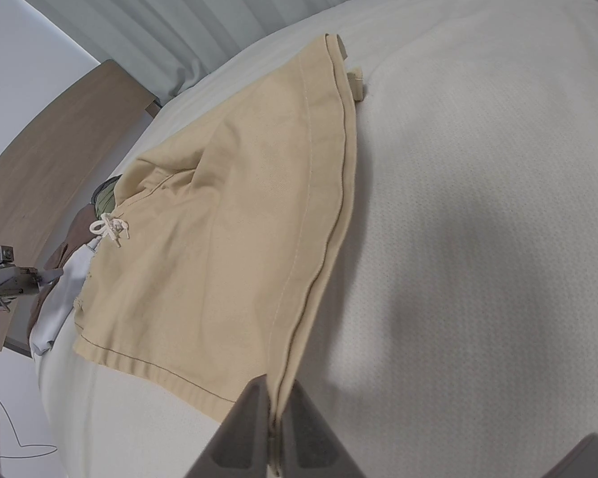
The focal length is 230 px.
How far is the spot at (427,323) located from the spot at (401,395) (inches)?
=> 1.2 inches
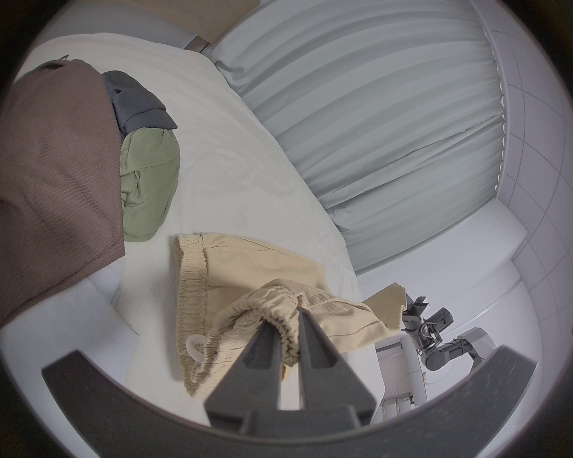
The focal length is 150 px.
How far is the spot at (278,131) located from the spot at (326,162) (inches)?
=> 16.5 inches
